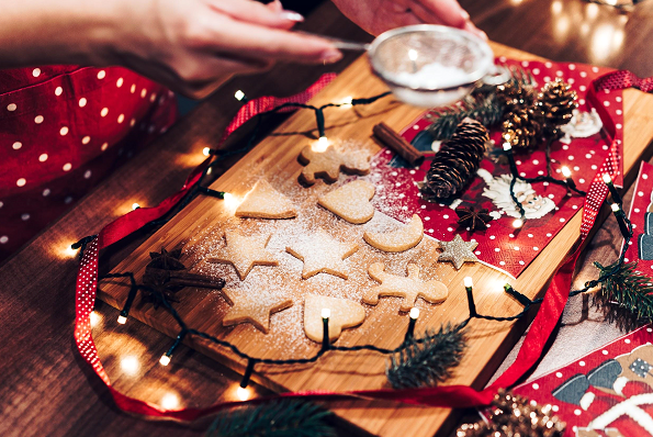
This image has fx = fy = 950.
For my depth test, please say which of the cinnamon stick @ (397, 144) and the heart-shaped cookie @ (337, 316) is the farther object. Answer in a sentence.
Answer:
My answer is the cinnamon stick.
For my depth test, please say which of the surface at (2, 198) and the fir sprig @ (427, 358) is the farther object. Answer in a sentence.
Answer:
My answer is the surface at (2, 198).
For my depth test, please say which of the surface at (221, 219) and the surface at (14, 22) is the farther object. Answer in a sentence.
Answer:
My answer is the surface at (221, 219).
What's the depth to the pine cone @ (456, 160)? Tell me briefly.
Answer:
93.1cm.
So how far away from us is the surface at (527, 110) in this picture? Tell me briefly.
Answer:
Maybe 98.5cm.
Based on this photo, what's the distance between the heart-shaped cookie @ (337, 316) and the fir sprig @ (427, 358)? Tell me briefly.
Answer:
Around 8.8cm, point to point.
